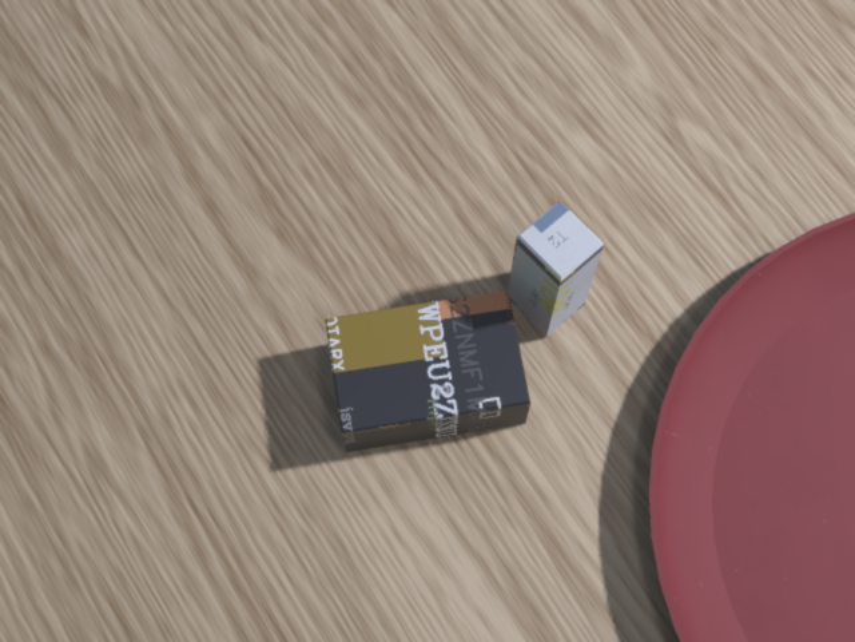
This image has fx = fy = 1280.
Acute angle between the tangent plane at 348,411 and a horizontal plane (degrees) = 1°
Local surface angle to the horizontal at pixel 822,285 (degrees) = 26°
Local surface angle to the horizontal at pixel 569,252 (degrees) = 0°
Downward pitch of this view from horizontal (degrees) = 70°
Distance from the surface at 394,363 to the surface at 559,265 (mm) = 69 mm
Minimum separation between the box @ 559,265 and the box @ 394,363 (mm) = 6 mm
